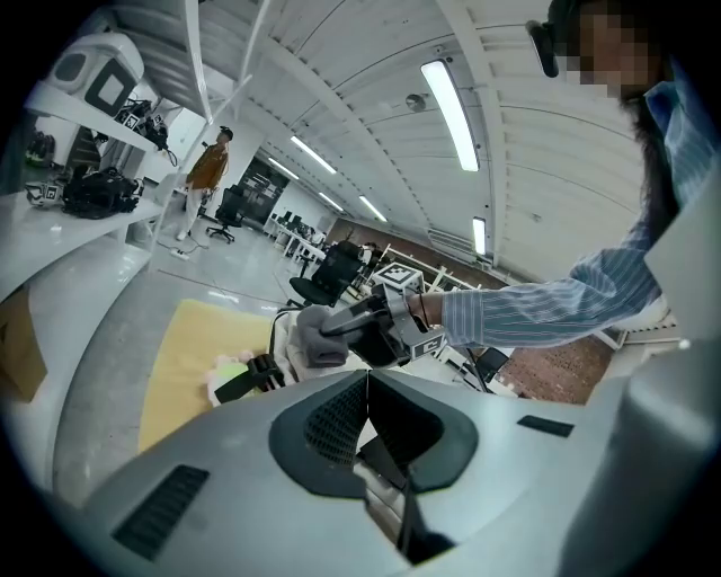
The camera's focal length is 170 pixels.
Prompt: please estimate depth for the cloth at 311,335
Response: Roughly 0.25 m from the viewpoint.

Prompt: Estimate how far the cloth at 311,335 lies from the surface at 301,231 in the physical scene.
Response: 4.89 m or so.

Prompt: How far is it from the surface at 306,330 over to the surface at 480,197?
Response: approx 3.25 m

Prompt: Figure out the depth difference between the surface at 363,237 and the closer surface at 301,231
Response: The surface at 363,237 sits 0.97 m further back.

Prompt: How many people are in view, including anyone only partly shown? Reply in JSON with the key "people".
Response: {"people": 2}

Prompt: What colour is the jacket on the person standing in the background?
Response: The jacket is orange-brown.

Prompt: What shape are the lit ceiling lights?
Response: Long, narrow rectangles

